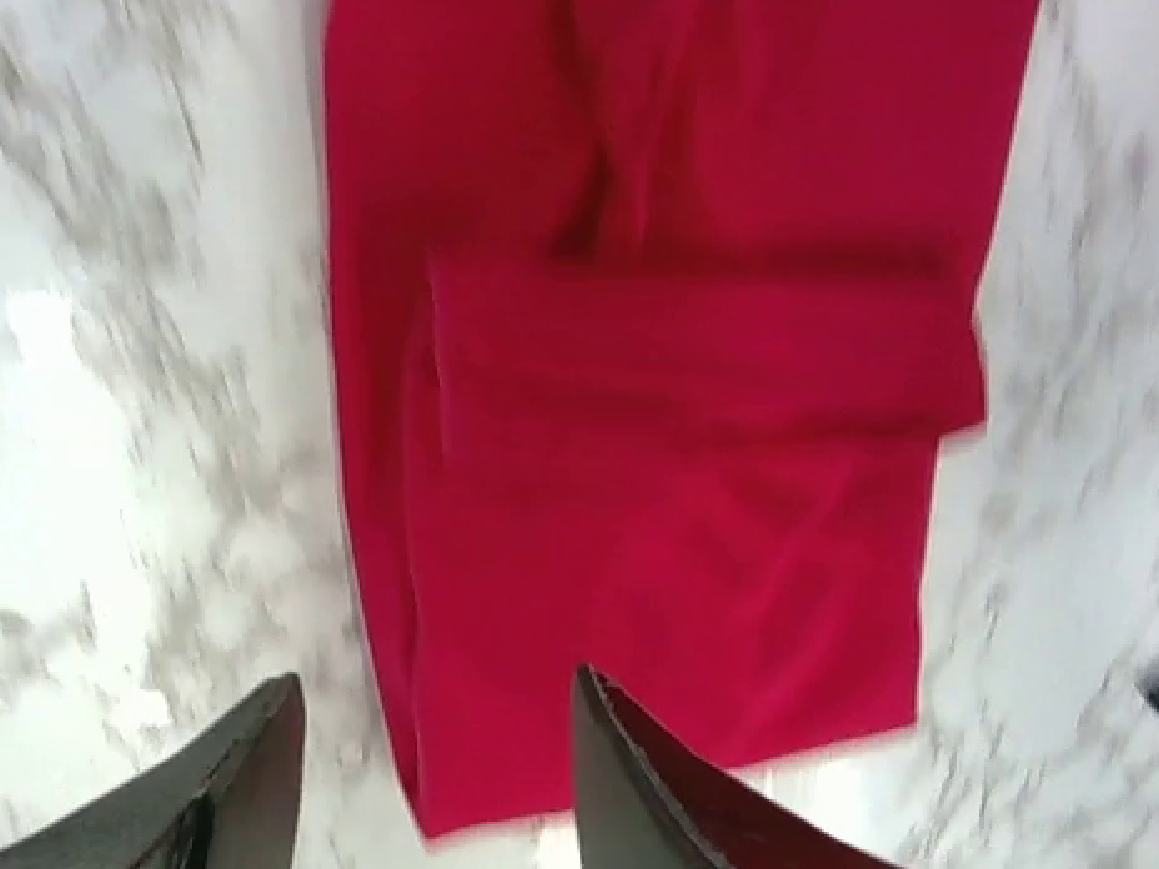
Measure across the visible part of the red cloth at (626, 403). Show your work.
True size ≈ 17.8 cm
Endpoints: (338, 403), (982, 403)
Apparent size = 982 - 338 = 644 px
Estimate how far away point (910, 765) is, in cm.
34.7
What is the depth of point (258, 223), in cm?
23.8
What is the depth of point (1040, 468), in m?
0.308
